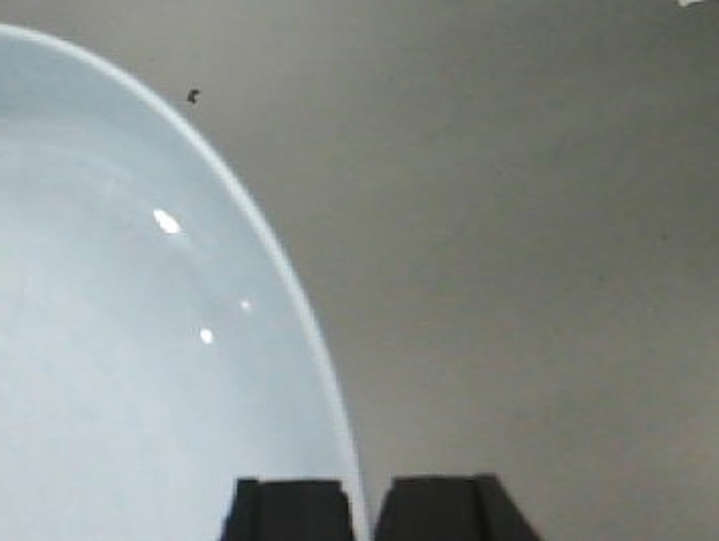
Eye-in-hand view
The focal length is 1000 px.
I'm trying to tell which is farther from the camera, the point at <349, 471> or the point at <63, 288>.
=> The point at <63, 288>.
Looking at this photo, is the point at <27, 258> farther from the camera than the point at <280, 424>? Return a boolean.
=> True
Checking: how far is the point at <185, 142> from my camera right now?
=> Approximately 6.1 inches.
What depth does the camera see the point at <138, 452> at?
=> Approximately 6.5 inches.
